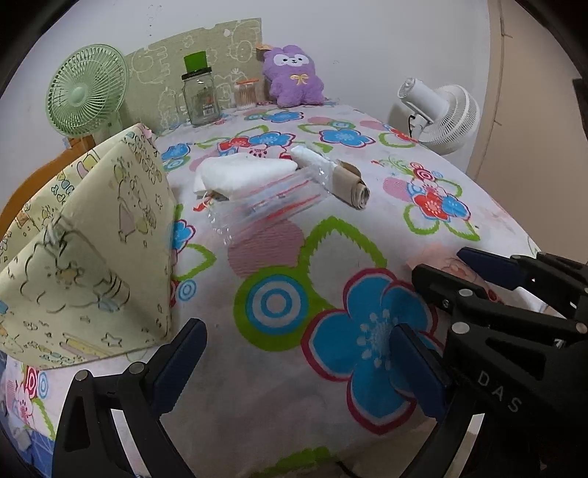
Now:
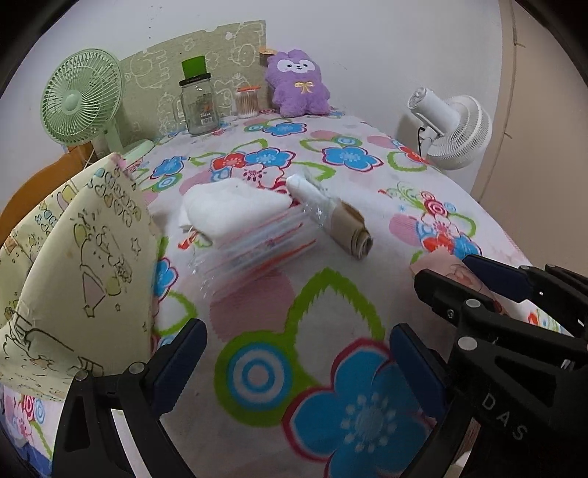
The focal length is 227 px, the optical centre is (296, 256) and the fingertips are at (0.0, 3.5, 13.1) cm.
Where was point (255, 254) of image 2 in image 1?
[268, 205]
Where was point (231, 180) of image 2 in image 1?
[240, 154]
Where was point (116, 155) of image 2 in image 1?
[141, 125]
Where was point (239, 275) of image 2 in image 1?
[254, 223]
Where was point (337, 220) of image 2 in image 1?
[338, 177]
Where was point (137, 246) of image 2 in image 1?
[160, 202]
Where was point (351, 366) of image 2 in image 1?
[360, 290]
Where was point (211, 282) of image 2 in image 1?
[229, 228]
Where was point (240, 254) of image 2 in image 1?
[255, 205]
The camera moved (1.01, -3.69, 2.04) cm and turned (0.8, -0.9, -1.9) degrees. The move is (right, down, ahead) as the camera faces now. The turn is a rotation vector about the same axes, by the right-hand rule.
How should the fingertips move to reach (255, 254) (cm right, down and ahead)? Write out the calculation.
Match in image 1: (268, 205)
Lens distortion: small
Corrected for the turn = (268, 205) rotated by (-0.8, 0.9, 1.9) degrees = (273, 208)
Parallax in y = 208 − 254 = -46 px
Pixels from centre = 208 − 256 = -48 px
Depth = (focal length × move down − pixels from centre × move ahead) / parallax = (227 × (-3.69) − (-48) × 2.04) / (-46) = (-837.63 − (-97.92)) / (-46) = -739.71 / (-46) = 16.1 cm
Right of the camera = (x − centre x) × depth / focal length = (255 − 296) × 16.1 / 227 = -2.9 cm
Down from the camera = (y − centre y) × depth / focal length = (254 − 256) × 16.1 / 227 = -0.1 cm
Offset = (right, down, depth) − fingertips = (-2.9, -0.1, 16.1) − (0.0, 3.5, 13.1) = (-2.9, -3.6, 3.0) cm
If I closed now, would that point be between the fingertips? no
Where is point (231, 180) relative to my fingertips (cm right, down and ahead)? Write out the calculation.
Match in image 1: (240, 154)
Lens distortion: too large to triangulate
Estimated depth ≈ 21.1 cm
Right of the camera ≈ -6.4 cm
Down from the camera ≈ -7.6 cm
Offset = (right, down, depth) − fingertips = (-6.4, -7.6, 21.1) − (0.0, 3.5, 13.1) = (-6.4, -11.1, 8.0) cm
If I closed now, would that point be between the fingertips? no
